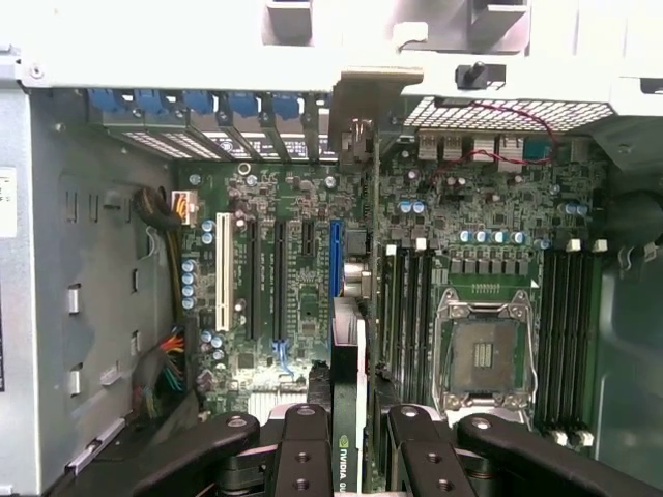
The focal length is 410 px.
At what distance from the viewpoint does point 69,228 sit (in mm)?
182

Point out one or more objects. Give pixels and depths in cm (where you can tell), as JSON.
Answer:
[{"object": "green motherboard", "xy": [311, 310], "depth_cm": 30.9}, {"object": "thin dark GPU card", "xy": [347, 404]}]

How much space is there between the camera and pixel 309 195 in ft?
1.00

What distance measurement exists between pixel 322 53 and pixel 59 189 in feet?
0.41

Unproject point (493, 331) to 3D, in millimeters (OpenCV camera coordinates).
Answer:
(125, 60, 311)

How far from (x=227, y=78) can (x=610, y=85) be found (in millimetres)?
146

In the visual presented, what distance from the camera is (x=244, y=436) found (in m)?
0.09

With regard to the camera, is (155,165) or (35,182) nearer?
(35,182)

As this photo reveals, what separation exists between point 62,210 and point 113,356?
0.290ft

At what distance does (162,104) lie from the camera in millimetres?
182

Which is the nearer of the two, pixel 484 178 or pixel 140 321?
pixel 140 321

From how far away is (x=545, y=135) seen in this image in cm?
27.2

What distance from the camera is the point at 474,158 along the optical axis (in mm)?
276

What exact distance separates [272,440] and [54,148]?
154 mm

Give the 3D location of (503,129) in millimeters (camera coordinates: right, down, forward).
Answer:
(115, -82, 269)

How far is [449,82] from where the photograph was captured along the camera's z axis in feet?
0.50

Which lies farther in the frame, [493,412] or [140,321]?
[493,412]

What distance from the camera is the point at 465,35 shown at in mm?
313
